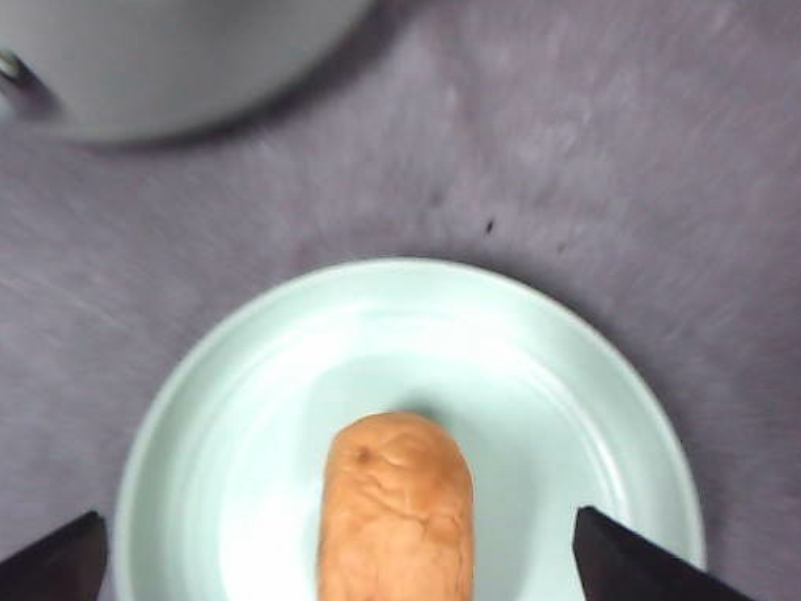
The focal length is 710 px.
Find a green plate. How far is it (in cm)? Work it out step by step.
Position in the image: (558, 426)
Edge pixels: (119, 501), (695, 501)
Span in the image = 695 - 119 = 576 px
Real span: about 19.9 cm
Depth = focal length * real span / span in the image = 710 * 19.9 / 576 = 24.5 cm
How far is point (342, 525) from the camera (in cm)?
22.2
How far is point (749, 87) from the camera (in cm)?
27.6
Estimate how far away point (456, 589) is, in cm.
21.7
